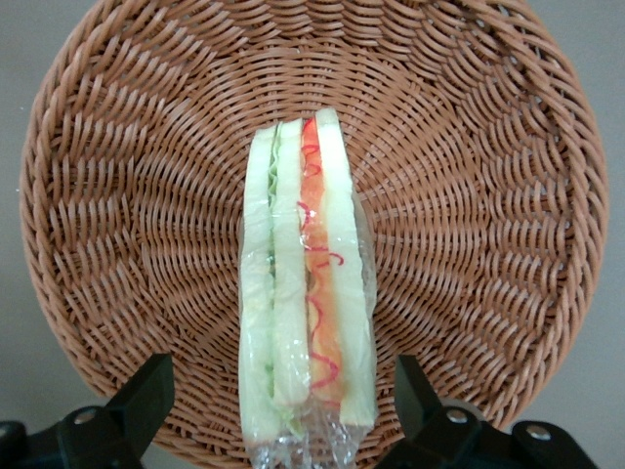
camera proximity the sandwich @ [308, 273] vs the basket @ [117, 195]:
the sandwich
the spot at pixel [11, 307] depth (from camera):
10.6in
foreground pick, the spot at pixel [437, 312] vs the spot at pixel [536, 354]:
the spot at pixel [536, 354]
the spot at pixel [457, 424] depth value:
4.0in
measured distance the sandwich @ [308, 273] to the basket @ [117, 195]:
5.8in
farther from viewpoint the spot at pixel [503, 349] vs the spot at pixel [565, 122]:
the spot at pixel [503, 349]
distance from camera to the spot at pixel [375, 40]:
7.9in
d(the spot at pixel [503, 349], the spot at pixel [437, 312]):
1.6in
